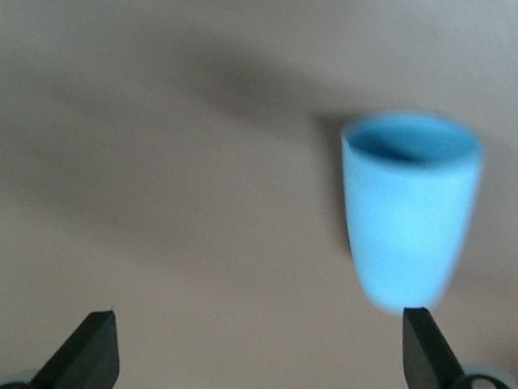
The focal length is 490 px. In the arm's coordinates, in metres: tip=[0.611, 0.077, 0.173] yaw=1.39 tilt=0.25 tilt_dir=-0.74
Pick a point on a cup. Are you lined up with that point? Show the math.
Cup: pixel (409, 207)
Where the gripper would land: (308, 147)
Offset right in the picture ≈ 0.063 m
Offset up in the picture ≈ -0.023 m
Picture right, in the arm's axes = (cos(yaw), sin(yaw)) = (cos(1.39), sin(1.39)) = (0.180, 0.984)
Picture up, in the arm's axes = (-sin(yaw), cos(yaw)) = (-0.984, 0.180)
Move = offset right · picture right + offset up · picture up = 0.063 · (0.180, 0.984) + (-0.023) · (-0.984, 0.180) = (0.034, 0.058) m
New position = tip + move = (0.611, 0.077) + (0.034, 0.058) = (0.645, 0.135) m
Length of the move = √(0.034² + 0.058²) = 0.067 m
Lined up (within 0.02 m)? 0.067 ≥ 0.02, so no
